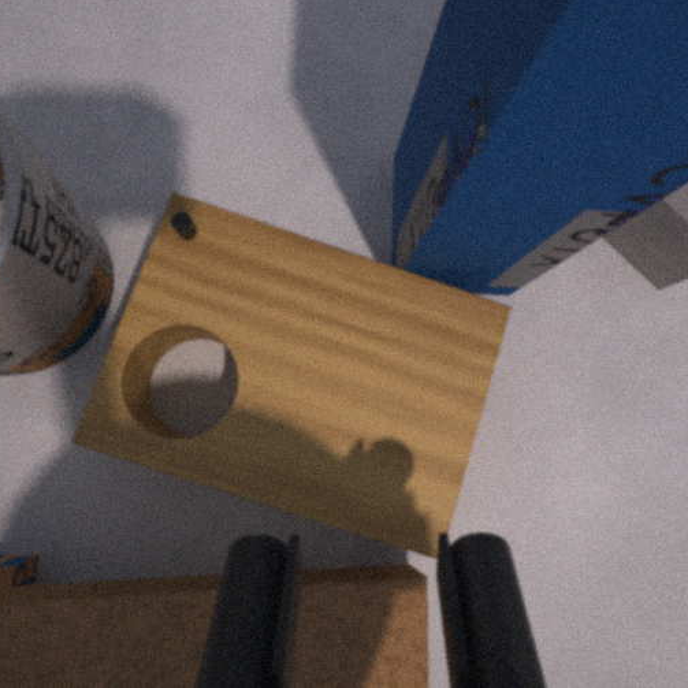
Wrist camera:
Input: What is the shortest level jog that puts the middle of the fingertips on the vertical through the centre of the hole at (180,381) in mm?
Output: about 63 mm
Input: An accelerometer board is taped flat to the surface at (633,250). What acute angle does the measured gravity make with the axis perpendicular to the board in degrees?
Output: about 90 degrees
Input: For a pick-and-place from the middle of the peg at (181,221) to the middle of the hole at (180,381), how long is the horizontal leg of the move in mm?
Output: about 45 mm
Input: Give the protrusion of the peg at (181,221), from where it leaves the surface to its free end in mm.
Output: about 9 mm
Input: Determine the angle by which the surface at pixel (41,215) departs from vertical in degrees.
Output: about 1 degree
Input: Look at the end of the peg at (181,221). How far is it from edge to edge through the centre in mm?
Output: about 6 mm
